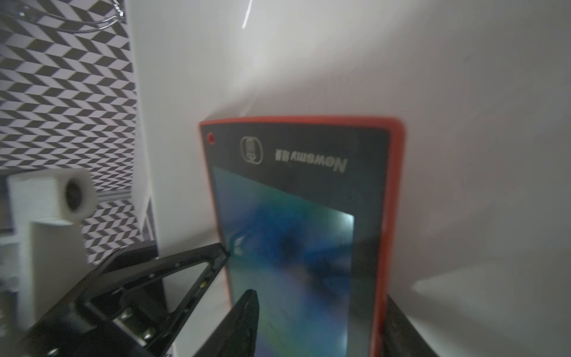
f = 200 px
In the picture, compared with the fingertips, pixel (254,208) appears higher.
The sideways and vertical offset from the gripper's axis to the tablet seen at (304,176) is 0.004 meters right and 0.053 meters up.
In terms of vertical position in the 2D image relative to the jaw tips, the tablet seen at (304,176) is further up.
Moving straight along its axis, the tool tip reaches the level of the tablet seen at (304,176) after 0.012 meters.
